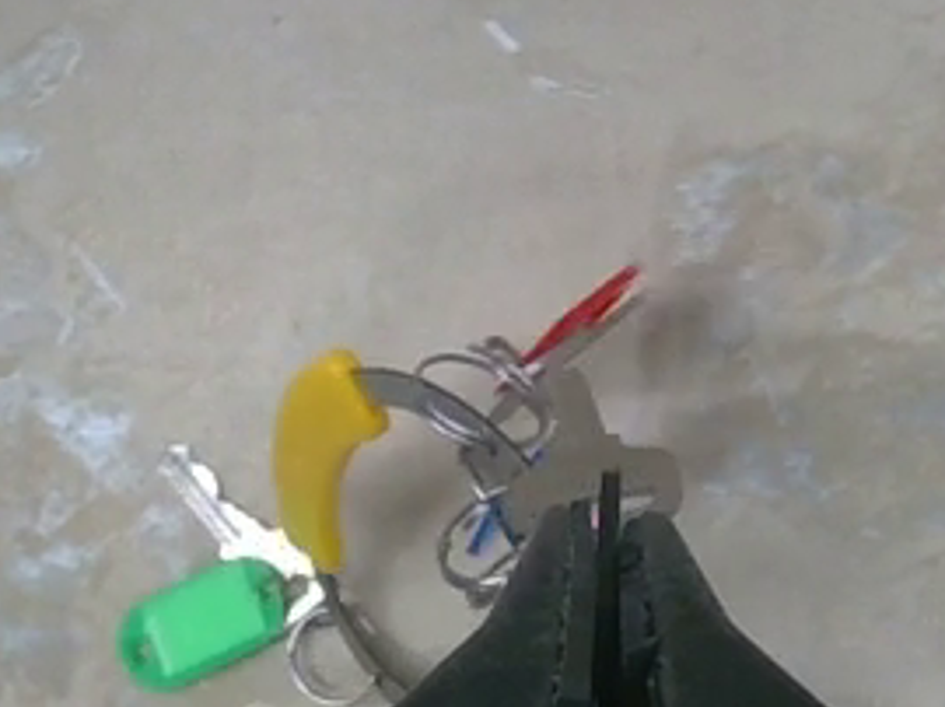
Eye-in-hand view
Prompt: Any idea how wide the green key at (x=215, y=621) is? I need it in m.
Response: 0.022 m

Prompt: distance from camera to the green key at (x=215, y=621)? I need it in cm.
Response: 32.2 cm

